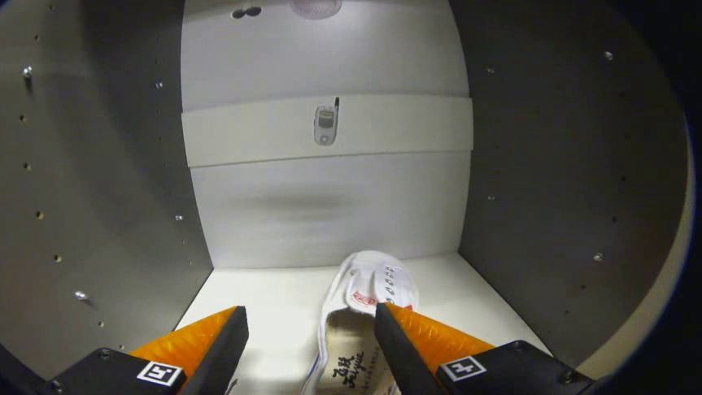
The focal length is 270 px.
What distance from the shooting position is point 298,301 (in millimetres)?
257

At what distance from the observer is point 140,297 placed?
0.496 ft

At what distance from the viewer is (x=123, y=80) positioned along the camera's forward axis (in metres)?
0.14

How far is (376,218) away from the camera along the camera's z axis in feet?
1.04

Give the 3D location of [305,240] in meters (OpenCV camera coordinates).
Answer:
(-0.054, 0.059, 0.315)

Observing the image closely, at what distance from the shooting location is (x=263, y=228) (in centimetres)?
30.4

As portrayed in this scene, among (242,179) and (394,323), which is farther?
(242,179)

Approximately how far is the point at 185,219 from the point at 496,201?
0.34 m

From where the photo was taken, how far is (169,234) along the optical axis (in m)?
0.22

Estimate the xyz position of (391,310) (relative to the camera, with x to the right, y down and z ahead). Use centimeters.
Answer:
(2.4, 7.0, 13.3)

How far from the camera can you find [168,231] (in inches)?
8.50

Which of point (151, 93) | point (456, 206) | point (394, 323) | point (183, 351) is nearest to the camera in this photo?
point (183, 351)

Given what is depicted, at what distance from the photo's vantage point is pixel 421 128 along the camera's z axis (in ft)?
0.93

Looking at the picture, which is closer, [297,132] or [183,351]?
[183,351]

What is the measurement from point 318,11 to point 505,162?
0.28 m

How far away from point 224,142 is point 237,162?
30 mm

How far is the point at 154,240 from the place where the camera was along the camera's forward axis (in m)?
0.19

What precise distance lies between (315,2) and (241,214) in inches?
12.11

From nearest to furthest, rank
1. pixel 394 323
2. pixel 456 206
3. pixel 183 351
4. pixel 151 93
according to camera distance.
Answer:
pixel 183 351
pixel 394 323
pixel 151 93
pixel 456 206

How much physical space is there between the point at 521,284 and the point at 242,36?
41.8 cm

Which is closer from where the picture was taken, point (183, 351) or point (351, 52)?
point (183, 351)

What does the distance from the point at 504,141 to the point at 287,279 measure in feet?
0.98

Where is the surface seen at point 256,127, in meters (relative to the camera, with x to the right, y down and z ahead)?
(-0.099, -0.087, 0.262)
